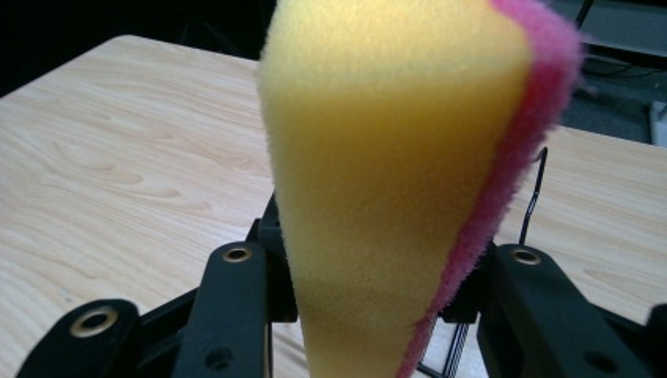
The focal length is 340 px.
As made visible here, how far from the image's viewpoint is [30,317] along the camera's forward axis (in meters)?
0.250

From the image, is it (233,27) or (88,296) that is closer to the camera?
(88,296)

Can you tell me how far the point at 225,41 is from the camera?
151.7 centimetres

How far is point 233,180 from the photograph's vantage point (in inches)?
13.00

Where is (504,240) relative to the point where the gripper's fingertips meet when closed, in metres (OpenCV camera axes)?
(0.127, 0.034, 0.158)

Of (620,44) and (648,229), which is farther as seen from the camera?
(620,44)

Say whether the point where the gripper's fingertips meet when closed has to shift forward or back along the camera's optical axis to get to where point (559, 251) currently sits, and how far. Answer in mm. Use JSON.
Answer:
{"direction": "forward", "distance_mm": 149}

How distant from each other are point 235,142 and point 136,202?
0.112 meters

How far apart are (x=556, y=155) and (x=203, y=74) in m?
0.435

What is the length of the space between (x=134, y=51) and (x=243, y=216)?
399mm

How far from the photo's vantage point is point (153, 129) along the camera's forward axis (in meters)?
0.391

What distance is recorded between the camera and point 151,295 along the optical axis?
0.840 ft

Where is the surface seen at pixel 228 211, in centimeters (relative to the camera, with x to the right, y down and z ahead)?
(-9.3, 2.1, 30.5)

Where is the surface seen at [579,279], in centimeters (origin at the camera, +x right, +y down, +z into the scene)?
(17.9, 6.6, 24.6)

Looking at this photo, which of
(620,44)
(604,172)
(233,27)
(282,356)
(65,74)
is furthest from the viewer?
(233,27)

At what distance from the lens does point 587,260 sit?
25.5 centimetres

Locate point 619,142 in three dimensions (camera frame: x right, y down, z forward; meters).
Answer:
(0.284, -0.046, 0.337)

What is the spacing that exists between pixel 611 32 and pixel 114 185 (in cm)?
160.6

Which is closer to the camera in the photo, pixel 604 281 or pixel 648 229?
pixel 604 281

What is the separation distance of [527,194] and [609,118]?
1398 millimetres

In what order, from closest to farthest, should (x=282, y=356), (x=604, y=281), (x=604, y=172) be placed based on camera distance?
(x=282, y=356) < (x=604, y=281) < (x=604, y=172)

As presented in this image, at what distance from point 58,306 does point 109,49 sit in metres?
0.443

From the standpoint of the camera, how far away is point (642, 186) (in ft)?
0.981

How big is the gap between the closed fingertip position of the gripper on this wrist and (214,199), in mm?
235

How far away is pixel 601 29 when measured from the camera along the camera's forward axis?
1.228 metres

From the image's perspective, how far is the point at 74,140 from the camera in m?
0.386

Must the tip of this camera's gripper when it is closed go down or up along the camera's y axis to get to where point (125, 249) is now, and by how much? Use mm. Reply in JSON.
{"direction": "down", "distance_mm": 44}
